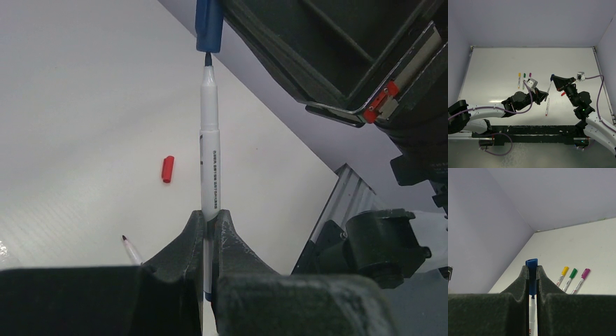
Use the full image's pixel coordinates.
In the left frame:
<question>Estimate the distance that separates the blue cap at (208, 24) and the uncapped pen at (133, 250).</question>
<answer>26.0cm.</answer>
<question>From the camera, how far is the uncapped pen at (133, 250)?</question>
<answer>30.3cm.</answer>
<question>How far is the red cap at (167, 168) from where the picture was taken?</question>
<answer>38.1cm.</answer>
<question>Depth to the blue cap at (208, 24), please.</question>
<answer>11.7cm.</answer>
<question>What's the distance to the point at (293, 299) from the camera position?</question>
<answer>3.3cm.</answer>
